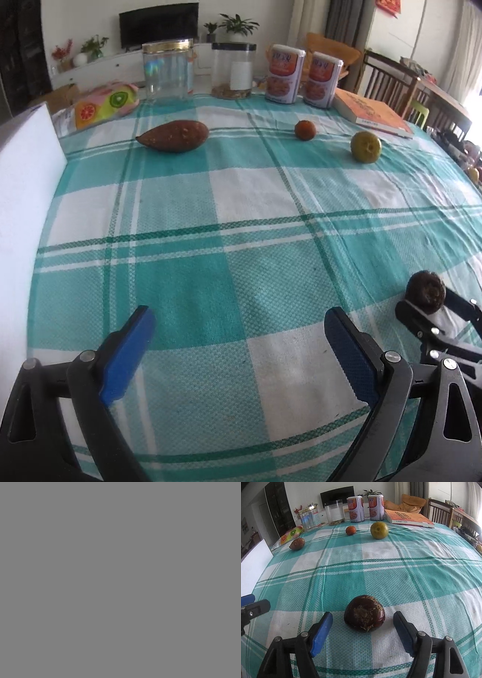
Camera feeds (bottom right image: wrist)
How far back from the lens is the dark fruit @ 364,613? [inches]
It's about 3.9 inches away.
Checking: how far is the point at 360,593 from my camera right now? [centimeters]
The point at 360,593 sits about 14.5 centimeters away.
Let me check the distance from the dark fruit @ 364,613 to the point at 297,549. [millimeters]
Looks like 306 millimeters.
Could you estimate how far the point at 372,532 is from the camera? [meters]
Close to 0.245 meters.
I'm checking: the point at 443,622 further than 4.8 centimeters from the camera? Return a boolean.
true
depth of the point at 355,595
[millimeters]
Somewhere near 143 millimeters.
